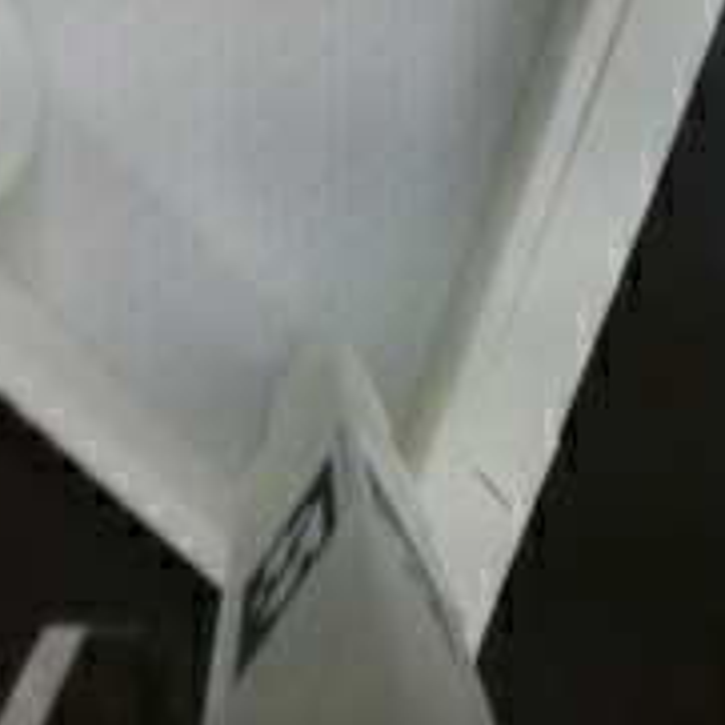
Along the camera's viewing axis, point <566, 326> is 15.7 cm out.
Along the camera's viewing axis, point <186, 10> is 16.4 cm out.
Along the camera's viewing axis, point <158, 202> is 16.9 cm out.
